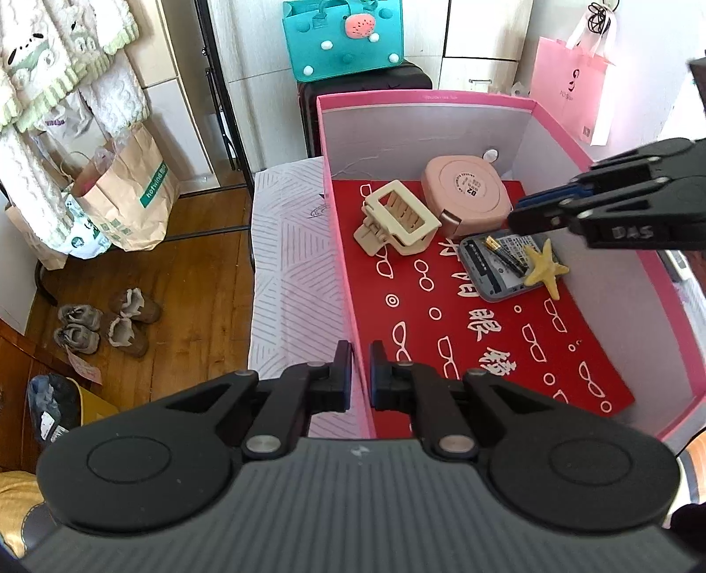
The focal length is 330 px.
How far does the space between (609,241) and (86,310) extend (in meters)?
1.323

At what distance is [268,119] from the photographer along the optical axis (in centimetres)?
96.2

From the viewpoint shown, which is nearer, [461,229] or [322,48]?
[461,229]

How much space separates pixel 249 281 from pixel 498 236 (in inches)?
35.36

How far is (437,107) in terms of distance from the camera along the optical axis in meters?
0.251

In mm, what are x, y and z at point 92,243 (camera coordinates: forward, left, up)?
(828, 870, 99)

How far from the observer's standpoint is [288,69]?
830 mm

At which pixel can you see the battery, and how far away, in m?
[505,257], 0.250 m

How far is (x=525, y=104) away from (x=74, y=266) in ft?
5.288

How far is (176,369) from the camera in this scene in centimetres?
87.1

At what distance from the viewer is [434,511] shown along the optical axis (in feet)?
0.134

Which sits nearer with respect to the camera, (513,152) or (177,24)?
(513,152)

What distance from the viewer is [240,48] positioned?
729 mm

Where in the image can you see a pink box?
(342, 246)

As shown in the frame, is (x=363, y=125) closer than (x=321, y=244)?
Yes

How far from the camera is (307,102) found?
0.752 metres

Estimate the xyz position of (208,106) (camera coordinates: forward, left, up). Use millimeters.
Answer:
(1024, 549, 620)

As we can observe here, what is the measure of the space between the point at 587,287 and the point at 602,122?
2.527 feet

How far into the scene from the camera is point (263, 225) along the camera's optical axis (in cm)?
30.3
